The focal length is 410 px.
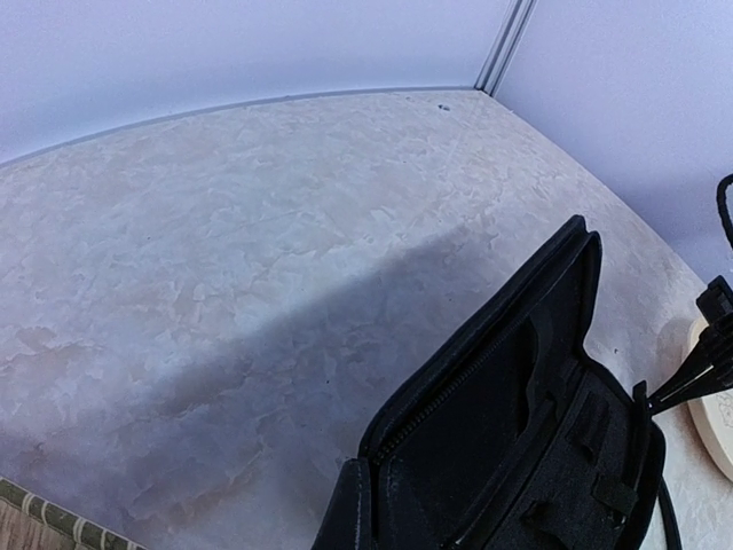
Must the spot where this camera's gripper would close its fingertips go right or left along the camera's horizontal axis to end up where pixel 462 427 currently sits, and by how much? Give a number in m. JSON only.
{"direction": "right", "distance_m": 0.032}

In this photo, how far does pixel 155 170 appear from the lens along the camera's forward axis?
29.3cm

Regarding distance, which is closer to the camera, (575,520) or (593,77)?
(575,520)

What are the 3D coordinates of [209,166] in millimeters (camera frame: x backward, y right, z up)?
(-311, -132, 91)

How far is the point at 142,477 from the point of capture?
0.155 metres

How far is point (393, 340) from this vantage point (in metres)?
0.247

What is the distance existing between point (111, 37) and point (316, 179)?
24.2 cm

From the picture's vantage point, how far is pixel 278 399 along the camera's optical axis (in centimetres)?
20.2

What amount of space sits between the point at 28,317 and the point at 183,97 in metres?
0.286

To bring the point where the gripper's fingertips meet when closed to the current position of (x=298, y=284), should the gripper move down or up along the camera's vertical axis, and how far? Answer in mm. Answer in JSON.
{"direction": "up", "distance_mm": 45}

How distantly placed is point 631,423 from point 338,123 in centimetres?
39.1

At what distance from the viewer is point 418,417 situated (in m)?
0.103

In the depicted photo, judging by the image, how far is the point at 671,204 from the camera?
49.5 cm

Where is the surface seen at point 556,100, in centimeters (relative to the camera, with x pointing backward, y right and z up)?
(-60.1, 32.4, 30.2)

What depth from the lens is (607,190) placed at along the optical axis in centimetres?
50.9

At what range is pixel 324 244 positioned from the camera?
0.938 ft

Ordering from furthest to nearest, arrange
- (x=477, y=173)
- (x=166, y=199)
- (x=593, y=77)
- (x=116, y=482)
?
(x=593, y=77) → (x=477, y=173) → (x=166, y=199) → (x=116, y=482)

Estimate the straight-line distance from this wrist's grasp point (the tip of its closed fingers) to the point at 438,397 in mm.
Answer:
30

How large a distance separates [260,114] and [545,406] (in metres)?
0.368

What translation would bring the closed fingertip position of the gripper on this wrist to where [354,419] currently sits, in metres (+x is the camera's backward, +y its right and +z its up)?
(-0.112, -0.008, -0.026)

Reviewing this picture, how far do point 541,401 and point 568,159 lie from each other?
1.455 feet

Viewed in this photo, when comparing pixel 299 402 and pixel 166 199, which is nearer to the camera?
pixel 299 402

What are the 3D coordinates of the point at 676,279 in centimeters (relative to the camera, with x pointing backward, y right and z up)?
(-40.9, 39.1, -0.4)

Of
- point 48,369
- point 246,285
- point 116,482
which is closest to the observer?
point 116,482

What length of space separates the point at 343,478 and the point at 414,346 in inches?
6.68

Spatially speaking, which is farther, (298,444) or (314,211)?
(314,211)

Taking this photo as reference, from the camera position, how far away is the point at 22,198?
0.772 ft
